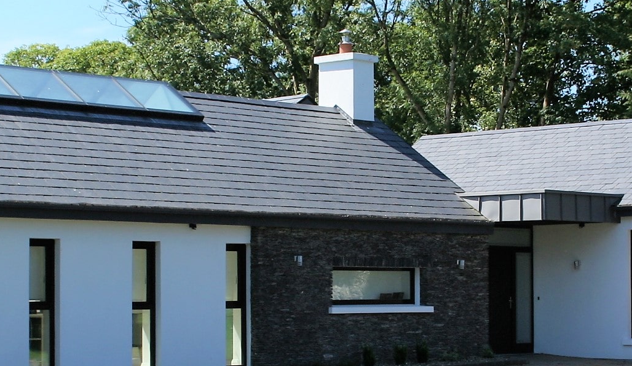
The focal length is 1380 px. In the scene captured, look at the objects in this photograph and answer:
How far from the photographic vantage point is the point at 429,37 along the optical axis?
46.6 m

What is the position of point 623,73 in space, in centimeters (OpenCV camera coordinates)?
(1004, -356, 4485)

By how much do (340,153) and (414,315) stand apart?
352cm

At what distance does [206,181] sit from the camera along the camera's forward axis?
73.4 ft

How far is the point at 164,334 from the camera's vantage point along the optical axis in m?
21.1

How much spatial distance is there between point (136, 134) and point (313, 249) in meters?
3.53

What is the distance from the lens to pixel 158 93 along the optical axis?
2477cm

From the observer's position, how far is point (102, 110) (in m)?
23.4

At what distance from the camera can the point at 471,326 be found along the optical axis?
2569 cm

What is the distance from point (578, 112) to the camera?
48405 mm

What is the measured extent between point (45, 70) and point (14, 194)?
5189 millimetres

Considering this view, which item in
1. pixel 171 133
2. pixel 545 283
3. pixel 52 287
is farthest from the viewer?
pixel 545 283

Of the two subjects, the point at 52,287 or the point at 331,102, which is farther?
the point at 331,102

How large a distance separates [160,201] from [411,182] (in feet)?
22.2

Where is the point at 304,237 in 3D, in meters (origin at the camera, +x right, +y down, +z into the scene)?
(-0.19, 0.91, 23.02)

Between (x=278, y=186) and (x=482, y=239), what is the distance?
15.9 feet

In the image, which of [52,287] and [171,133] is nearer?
[52,287]

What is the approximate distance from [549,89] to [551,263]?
21.5 metres

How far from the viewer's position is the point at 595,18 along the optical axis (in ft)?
151

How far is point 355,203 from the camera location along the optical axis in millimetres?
24181

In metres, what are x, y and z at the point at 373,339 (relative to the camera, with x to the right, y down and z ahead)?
(1.00, 2.70, 23.88)

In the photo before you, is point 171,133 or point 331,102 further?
point 331,102

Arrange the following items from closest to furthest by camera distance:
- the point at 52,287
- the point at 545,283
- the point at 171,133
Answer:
the point at 52,287
the point at 171,133
the point at 545,283
